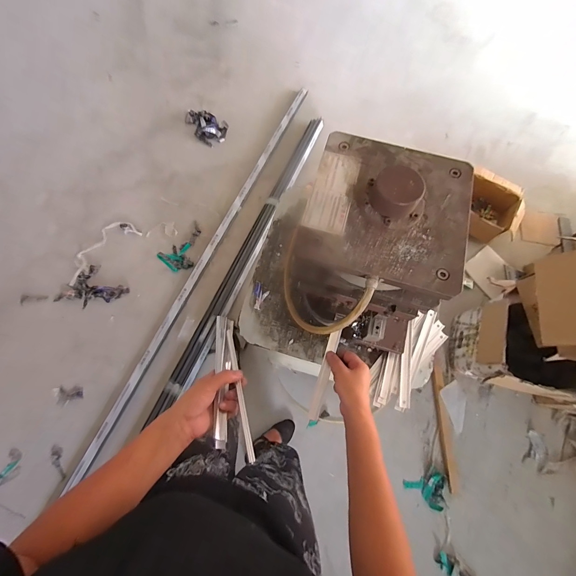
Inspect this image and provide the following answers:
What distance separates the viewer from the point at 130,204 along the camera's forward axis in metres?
1.716

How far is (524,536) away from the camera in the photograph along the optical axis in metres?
1.268

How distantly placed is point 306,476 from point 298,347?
3.222 ft

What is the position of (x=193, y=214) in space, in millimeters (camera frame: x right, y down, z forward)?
(-554, -434, 1718)

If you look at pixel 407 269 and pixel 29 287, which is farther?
pixel 29 287

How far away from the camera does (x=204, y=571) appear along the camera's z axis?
242mm

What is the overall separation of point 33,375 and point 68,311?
1.125ft

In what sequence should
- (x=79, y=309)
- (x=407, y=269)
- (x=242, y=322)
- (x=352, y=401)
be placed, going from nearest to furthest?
(x=407, y=269) → (x=352, y=401) → (x=242, y=322) → (x=79, y=309)

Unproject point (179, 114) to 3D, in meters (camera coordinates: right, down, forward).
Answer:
(-0.712, -1.133, 1.913)

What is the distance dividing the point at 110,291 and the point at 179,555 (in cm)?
156.9

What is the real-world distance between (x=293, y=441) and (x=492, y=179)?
180.1cm

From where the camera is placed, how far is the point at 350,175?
16.95 inches

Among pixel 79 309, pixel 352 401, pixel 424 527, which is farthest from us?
pixel 79 309

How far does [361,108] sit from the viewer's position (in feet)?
7.382

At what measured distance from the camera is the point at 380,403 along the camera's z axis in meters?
0.563

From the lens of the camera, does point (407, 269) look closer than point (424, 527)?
Yes

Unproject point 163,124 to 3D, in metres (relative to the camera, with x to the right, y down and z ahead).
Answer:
(-0.794, -1.040, 1.862)

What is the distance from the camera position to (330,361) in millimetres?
538

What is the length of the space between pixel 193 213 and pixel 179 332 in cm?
70.3

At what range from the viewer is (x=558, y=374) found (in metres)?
1.214

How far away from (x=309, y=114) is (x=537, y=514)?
2.417 m

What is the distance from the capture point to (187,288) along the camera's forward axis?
60.83 inches

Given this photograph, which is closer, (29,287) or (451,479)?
(451,479)
